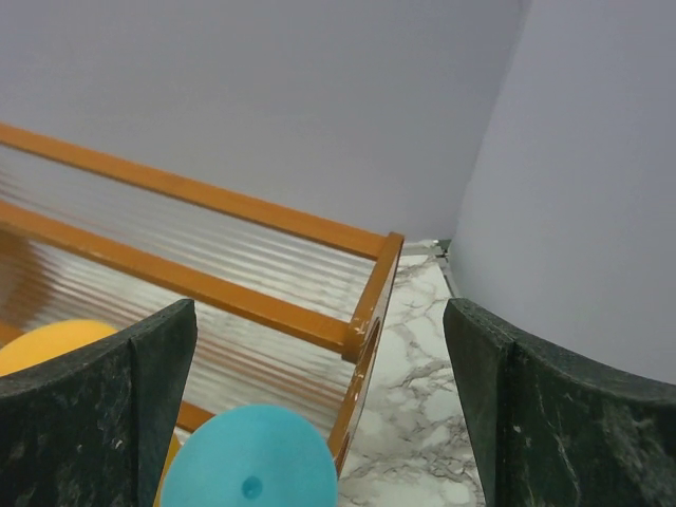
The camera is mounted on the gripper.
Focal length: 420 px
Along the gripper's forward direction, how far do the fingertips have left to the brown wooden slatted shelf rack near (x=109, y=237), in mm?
127
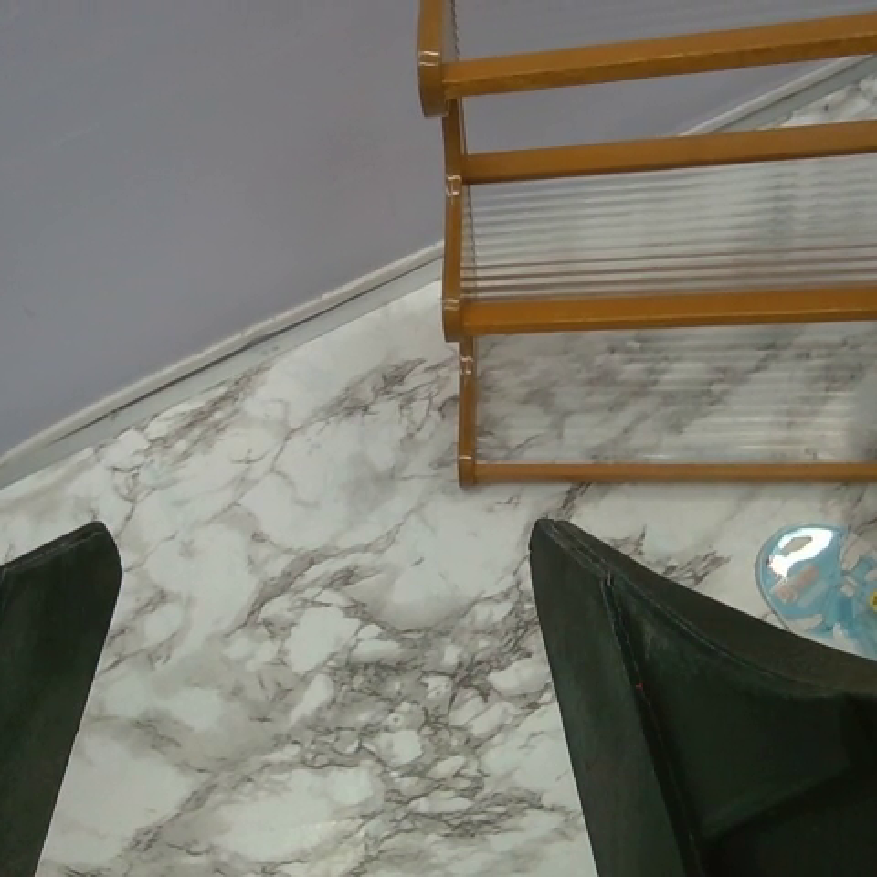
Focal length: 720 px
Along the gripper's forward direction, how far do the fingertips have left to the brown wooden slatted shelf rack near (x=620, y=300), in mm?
250
